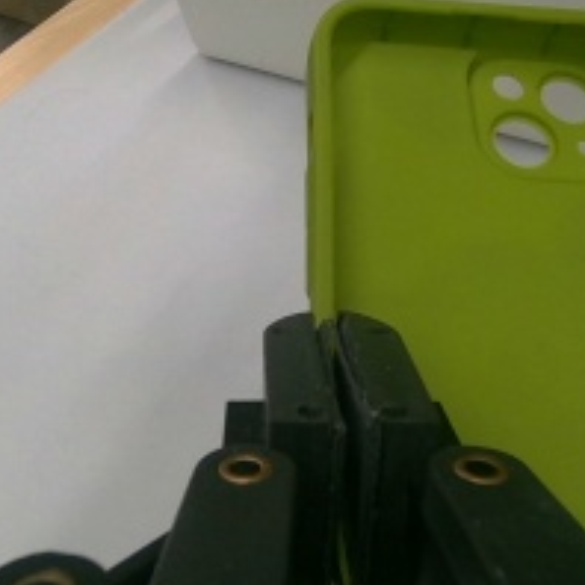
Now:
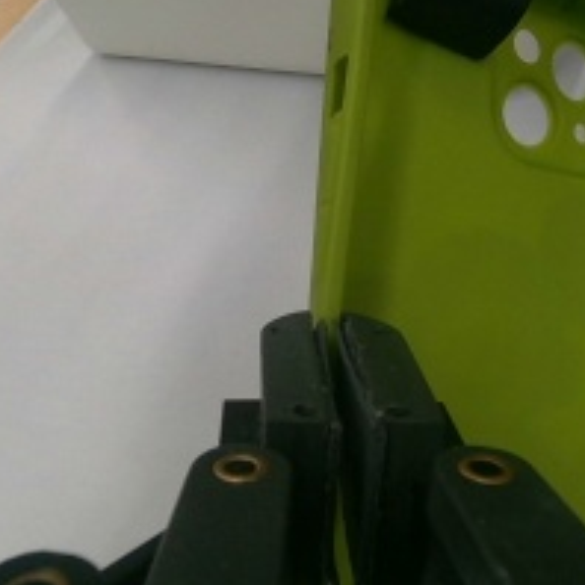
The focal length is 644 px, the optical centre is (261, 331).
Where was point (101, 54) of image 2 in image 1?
[205, 56]
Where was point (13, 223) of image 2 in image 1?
[98, 207]
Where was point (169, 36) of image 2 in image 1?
[282, 52]
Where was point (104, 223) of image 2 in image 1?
[192, 224]
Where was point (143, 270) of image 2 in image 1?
[228, 278]
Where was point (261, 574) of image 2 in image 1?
on the gripper
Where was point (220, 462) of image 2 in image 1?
on the gripper
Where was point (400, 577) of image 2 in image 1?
on the gripper
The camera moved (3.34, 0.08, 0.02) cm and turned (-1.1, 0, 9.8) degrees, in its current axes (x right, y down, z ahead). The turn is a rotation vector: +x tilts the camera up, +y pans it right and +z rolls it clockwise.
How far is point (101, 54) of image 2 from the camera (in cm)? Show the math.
Same point in image 1: (205, 56)
Lens distortion: small
Corrected for the turn = (205, 56) rotated by (1.1, 0, -9.8) degrees = (157, 55)
Parallax in x = 157 - 101 = 56 px
Pixels from centre = 157 - 261 = -104 px
Depth = (focal length * move right - pixels from centre * move ahead) / parallax = (644 * 3.34 - (-104) * 0.02) / 56 = (2150.96 - (-2.08)) / 56 = 2153.04 / 56 = 38.4 cm
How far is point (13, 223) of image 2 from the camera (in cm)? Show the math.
Same point in image 1: (98, 207)
Lens distortion: small
Corrected for the turn = (98, 207) rotated by (1.1, 0, -9.8) degrees = (78, 224)
Parallax in x = 78 - 13 = 65 px
Pixels from centre = 78 - 261 = -183 px
Depth = (focal length * move right - pixels from centre * move ahead) / parallax = (644 * 3.34 - (-183) * 0.02) / 65 = (2150.96 - (-3.66)) / 65 = 2154.62 / 65 = 33.1 cm
